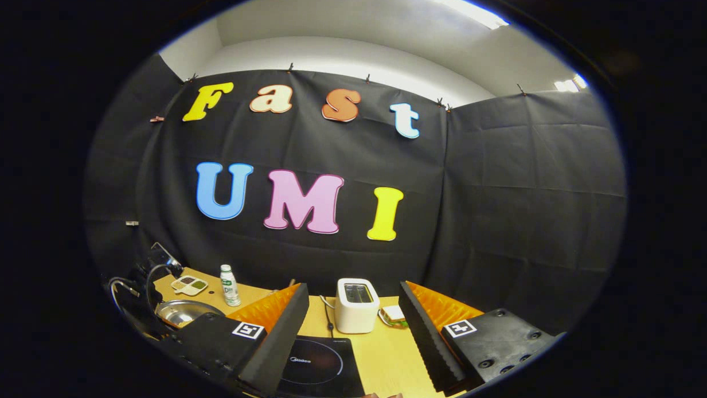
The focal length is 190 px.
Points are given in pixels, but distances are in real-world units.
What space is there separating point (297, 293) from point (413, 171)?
104.6cm

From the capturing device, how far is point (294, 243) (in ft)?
2.801

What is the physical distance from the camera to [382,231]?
0.971 meters

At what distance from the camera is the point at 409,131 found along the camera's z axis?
3.491ft

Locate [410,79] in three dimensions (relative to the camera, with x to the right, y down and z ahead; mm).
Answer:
(576, -1393, 1443)

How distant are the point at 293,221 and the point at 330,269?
34.4 cm

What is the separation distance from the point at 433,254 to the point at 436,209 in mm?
327

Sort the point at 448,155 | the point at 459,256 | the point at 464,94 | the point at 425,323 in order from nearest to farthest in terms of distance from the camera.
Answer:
the point at 425,323, the point at 459,256, the point at 448,155, the point at 464,94

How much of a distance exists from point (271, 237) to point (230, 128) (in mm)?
706

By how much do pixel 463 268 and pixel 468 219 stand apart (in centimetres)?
32.1

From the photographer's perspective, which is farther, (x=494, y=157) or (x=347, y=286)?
(x=494, y=157)

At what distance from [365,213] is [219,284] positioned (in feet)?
2.798

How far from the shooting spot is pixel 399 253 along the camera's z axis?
0.999m

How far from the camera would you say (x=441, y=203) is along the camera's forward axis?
1.102m

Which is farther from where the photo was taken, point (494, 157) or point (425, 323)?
point (494, 157)

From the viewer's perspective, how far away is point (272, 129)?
0.857m

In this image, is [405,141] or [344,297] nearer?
[344,297]

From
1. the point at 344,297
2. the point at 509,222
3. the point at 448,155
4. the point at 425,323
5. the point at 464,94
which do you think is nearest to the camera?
the point at 425,323

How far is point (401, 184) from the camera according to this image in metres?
1.019

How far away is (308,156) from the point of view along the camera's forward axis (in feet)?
2.948

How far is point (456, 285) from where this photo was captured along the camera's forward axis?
0.829 meters

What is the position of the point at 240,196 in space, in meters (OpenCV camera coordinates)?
(-0.567, -0.018, 0.799)

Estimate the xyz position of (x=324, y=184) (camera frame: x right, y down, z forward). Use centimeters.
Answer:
(-14.3, -8.0, 90.5)
